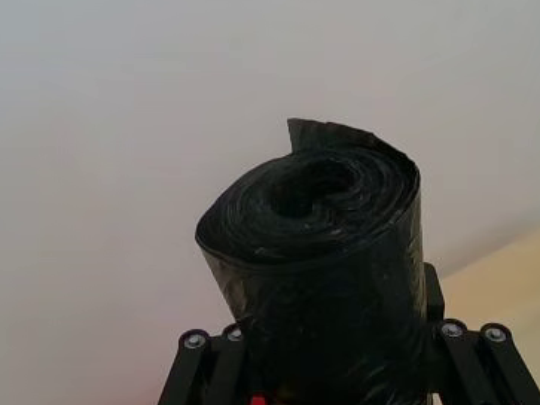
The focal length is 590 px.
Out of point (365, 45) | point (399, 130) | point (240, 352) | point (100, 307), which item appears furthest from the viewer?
point (399, 130)

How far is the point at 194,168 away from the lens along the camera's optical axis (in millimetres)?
363

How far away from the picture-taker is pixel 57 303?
343mm

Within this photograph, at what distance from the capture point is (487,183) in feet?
1.723

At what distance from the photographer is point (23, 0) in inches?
11.10

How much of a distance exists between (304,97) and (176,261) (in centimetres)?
13.4

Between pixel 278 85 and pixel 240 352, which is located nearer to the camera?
pixel 240 352

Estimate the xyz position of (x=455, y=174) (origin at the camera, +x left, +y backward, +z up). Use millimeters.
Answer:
(-162, -497, 24)

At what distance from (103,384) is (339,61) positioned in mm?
258

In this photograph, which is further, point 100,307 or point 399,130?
point 399,130

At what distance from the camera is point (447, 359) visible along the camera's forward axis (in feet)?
0.477

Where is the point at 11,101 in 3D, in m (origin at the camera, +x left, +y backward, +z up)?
(0.125, -0.295, 0.049)

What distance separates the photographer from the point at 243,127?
1.213 ft

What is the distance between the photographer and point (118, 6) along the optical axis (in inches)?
11.99

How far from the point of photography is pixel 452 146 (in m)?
0.480

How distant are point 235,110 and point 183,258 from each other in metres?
0.100

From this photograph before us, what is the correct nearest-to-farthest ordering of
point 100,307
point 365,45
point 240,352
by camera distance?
point 240,352 → point 100,307 → point 365,45

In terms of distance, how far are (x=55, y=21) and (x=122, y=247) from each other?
0.430 feet

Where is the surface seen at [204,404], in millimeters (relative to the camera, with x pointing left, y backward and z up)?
(15, -139, -48)

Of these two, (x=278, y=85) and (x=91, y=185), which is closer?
(x=91, y=185)

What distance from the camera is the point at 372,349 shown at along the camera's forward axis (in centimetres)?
13.0

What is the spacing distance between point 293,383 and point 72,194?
0.225 m

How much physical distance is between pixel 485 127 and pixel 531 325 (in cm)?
20.4
